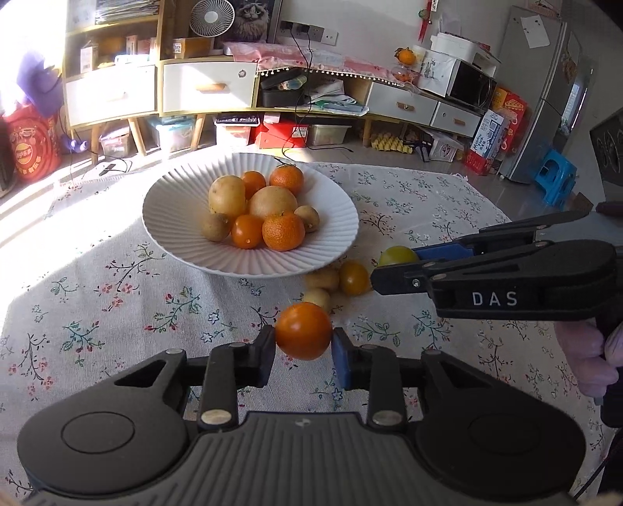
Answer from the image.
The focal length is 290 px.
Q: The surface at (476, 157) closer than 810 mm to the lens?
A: no
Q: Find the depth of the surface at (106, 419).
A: ~50 mm
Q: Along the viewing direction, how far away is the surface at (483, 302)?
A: ~99 mm
